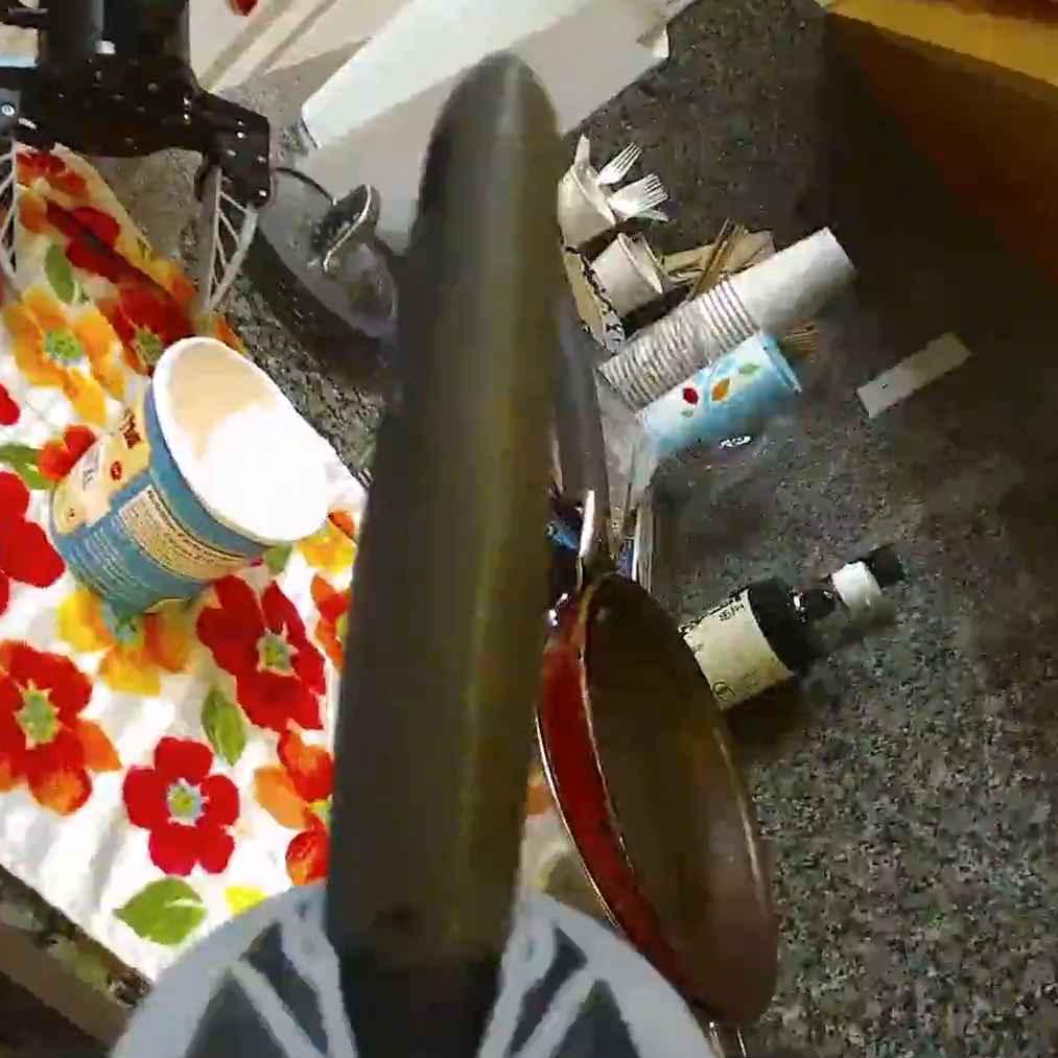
For this image, determine the depth of the cup at pixel (180, 535).
37.7 centimetres

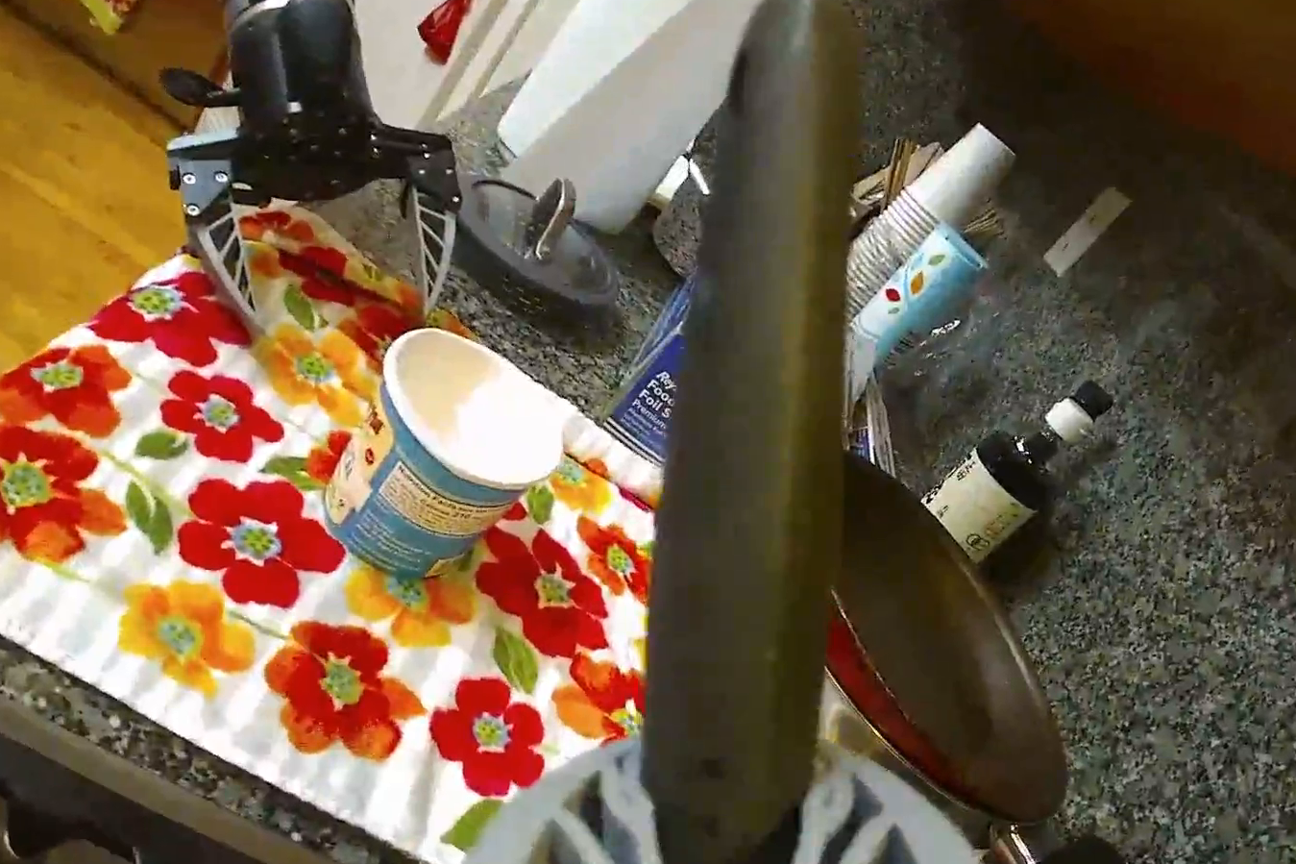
For this image, determine the depth of the cup at pixel (413, 476).
38.7 centimetres

